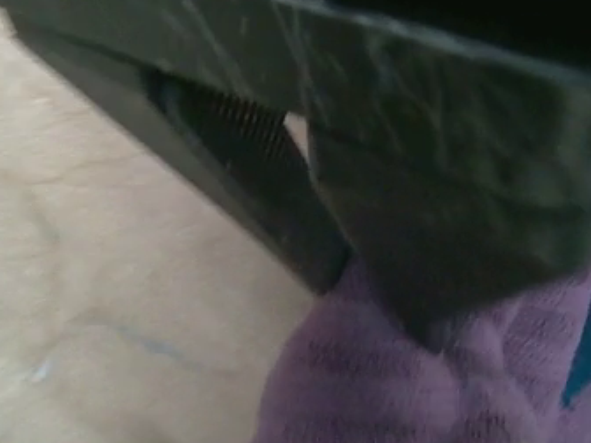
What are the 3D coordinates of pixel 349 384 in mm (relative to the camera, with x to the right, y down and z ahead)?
(7, 22, 91)

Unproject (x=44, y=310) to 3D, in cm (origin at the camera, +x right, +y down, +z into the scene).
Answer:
(-4.6, 1.6, 12.5)

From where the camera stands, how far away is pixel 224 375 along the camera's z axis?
0.131m

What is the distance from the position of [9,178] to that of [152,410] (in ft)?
0.168

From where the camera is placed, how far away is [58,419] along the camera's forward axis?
120mm

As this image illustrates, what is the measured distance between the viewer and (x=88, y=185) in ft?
0.441

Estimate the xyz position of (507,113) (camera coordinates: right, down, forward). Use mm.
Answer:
(11, -6, 37)

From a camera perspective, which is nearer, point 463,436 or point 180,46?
point 180,46

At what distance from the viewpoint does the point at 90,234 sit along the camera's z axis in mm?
131

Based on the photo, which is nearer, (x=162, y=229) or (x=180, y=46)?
(x=180, y=46)

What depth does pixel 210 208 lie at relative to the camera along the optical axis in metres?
0.140

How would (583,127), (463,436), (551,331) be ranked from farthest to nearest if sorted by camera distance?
(551,331) > (463,436) > (583,127)

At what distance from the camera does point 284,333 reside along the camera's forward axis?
13.7 centimetres

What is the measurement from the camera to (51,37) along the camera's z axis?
6.2 cm

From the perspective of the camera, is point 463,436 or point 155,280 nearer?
point 463,436

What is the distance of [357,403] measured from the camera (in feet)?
0.296

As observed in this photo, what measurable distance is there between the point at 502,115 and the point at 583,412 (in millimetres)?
118

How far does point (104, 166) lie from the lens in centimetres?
13.7

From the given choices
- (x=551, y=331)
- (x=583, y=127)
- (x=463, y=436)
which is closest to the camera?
(x=583, y=127)

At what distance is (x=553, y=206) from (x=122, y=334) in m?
0.101

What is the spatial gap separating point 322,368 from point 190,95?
0.044 meters

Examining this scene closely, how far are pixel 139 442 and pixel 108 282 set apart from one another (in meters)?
0.030

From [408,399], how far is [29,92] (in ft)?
0.312
